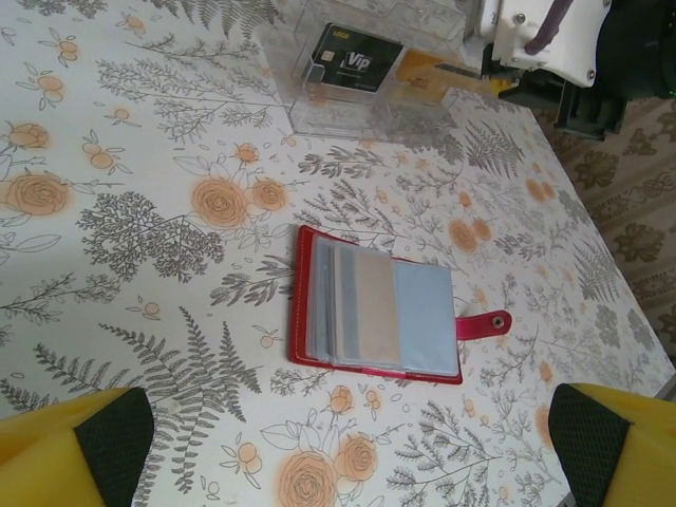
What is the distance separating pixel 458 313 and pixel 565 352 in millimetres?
165

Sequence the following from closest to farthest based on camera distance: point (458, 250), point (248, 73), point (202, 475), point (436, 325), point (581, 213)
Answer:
point (202, 475) → point (436, 325) → point (248, 73) → point (458, 250) → point (581, 213)

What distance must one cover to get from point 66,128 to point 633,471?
0.313m

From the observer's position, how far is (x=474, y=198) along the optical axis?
48.6 cm

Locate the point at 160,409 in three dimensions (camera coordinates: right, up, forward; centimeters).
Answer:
(-9.8, -8.4, 22.1)

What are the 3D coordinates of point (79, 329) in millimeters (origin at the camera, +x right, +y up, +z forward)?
(-139, -40, 216)

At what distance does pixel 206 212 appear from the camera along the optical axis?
285 mm

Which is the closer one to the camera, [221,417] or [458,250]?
[221,417]

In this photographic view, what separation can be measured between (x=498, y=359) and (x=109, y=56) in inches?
16.13

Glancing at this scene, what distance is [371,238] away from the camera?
0.363 metres

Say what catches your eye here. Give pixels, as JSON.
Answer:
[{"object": "clear box", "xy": [359, 74]}]

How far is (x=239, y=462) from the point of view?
23.1 cm

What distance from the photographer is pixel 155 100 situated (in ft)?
0.985

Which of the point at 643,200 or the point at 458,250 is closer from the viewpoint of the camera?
the point at 458,250

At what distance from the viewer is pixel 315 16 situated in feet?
1.082

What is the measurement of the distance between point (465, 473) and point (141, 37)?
0.420 m

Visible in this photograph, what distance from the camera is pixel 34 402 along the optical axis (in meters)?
0.193

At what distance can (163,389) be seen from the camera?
0.740 ft
